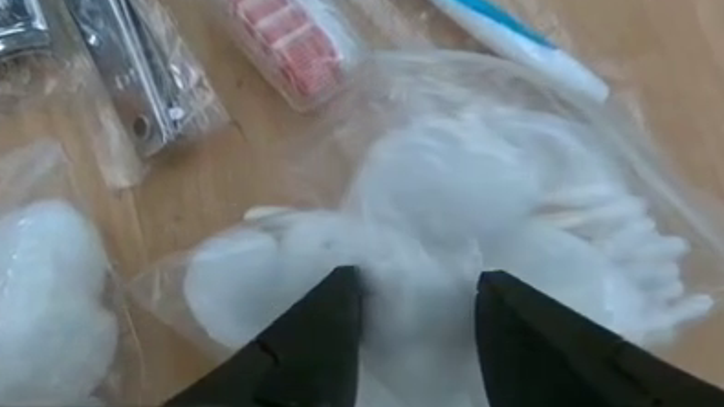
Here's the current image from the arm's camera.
Of the point at (107,44) and the point at (15,330), the one nearer the lens is the point at (15,330).
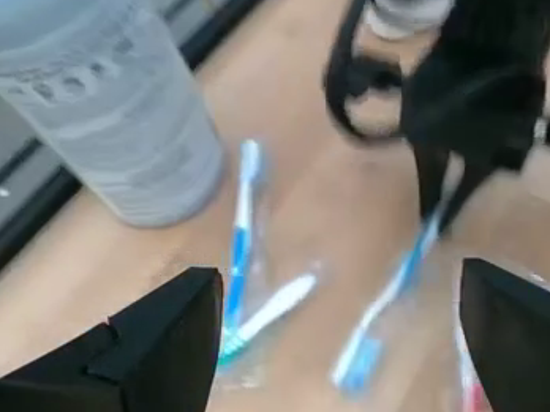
Of the point at (11,138) and the point at (64,221), the one nearer the lens is the point at (64,221).
